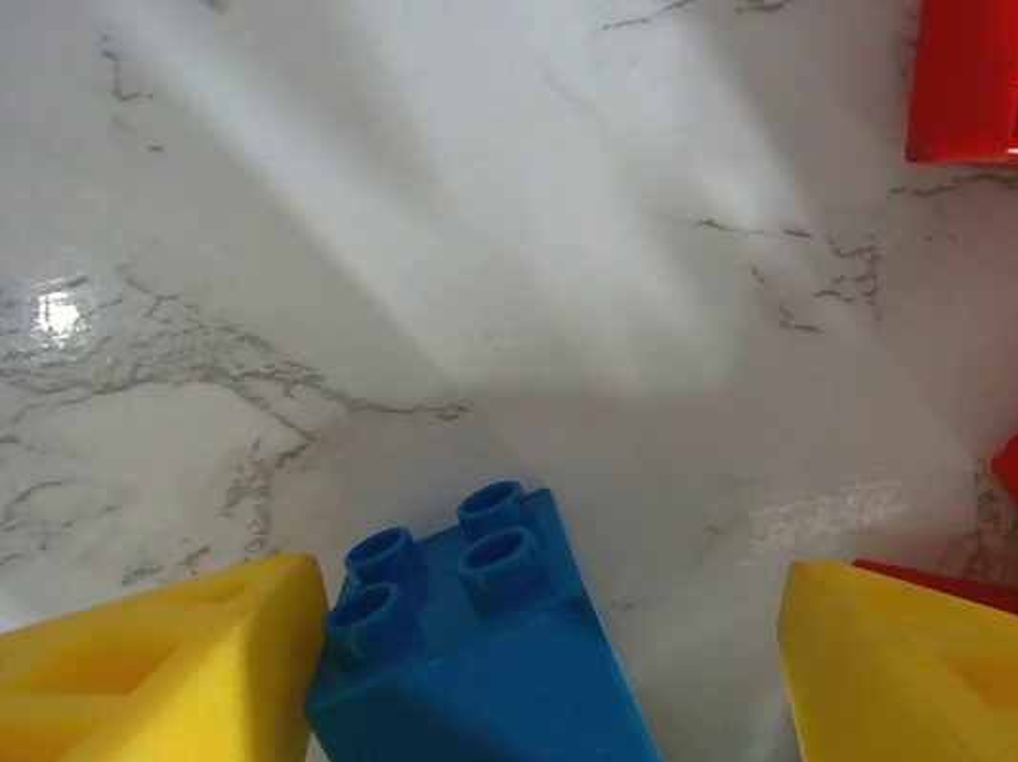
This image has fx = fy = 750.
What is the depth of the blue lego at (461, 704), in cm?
8.0
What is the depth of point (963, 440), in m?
0.114
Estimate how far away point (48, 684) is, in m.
0.066
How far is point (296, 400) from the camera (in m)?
0.101
